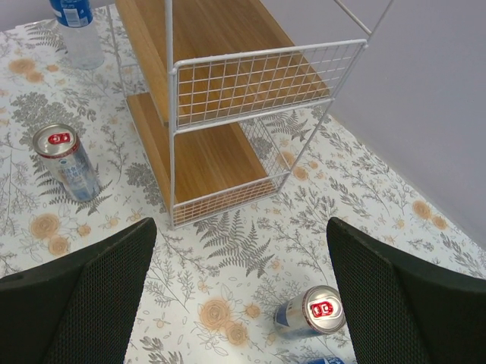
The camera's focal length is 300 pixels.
* **left or right the can at (58, 145):** Left.
* **distance, fingertips to the bottom tier:** 0.39 m.
* **the can at (58, 145) camera depth:** 0.37 m.
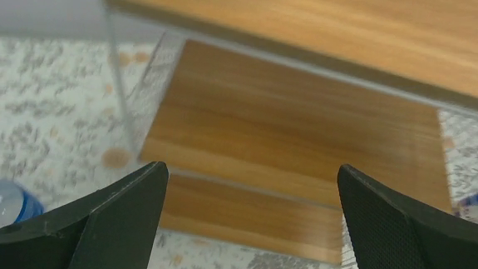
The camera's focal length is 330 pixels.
* **left or right the bottle at (14, 205):** Left.
* **the bottle at (14, 205) camera depth:** 0.31 m.
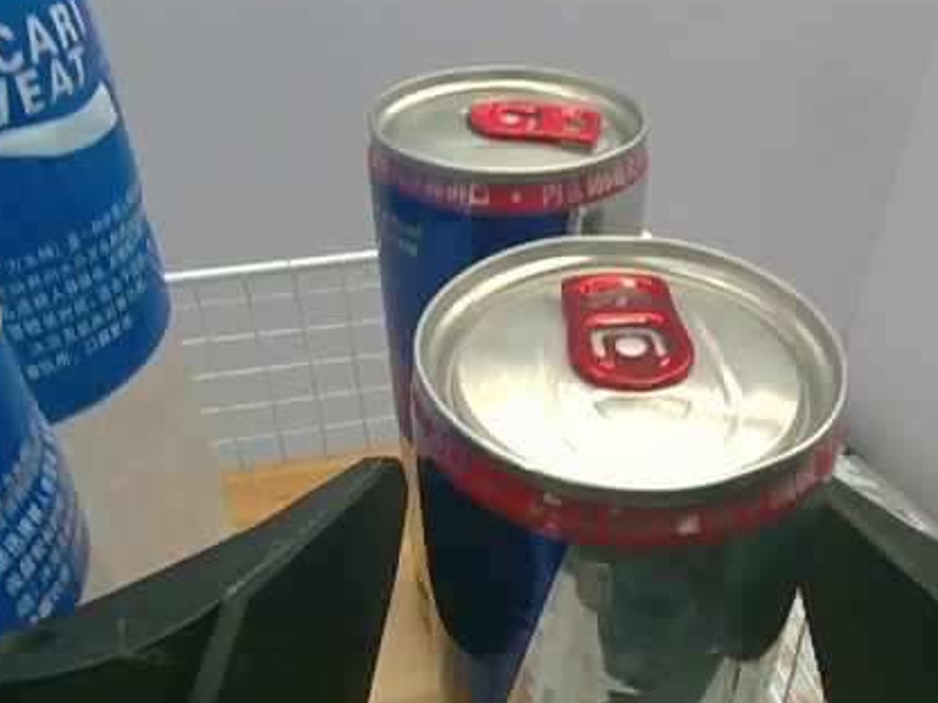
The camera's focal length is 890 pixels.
* **left or right the bottle at (7, 95):** Left.
* **the can at (627, 399) camera depth:** 0.10 m.
